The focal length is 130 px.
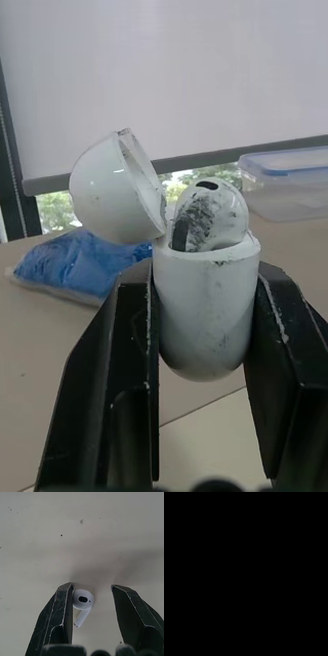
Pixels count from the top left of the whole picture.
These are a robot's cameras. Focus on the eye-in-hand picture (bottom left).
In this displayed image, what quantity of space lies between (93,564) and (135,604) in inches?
1.84

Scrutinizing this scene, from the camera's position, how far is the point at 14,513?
10.2 centimetres

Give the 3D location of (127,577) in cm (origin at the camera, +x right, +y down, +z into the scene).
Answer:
(3.7, 0.3, 10.6)

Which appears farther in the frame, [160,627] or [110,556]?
[110,556]

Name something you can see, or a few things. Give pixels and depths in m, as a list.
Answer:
- loose earbud (81, 604): 0.096 m

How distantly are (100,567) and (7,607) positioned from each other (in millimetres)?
83

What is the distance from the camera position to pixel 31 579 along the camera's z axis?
0.352 feet

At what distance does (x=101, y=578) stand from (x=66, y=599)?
0.138ft

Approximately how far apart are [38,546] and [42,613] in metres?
0.057

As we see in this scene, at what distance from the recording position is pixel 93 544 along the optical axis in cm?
10.3

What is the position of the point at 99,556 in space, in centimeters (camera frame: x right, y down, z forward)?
(1.4, -1.3, 10.4)

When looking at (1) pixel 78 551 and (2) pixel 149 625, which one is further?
(1) pixel 78 551

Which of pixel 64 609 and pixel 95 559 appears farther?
pixel 95 559

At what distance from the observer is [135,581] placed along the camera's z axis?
0.349ft

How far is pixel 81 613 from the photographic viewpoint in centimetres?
10.7

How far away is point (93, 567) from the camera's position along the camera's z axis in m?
0.105

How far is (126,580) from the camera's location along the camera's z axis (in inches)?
4.18

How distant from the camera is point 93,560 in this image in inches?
4.11
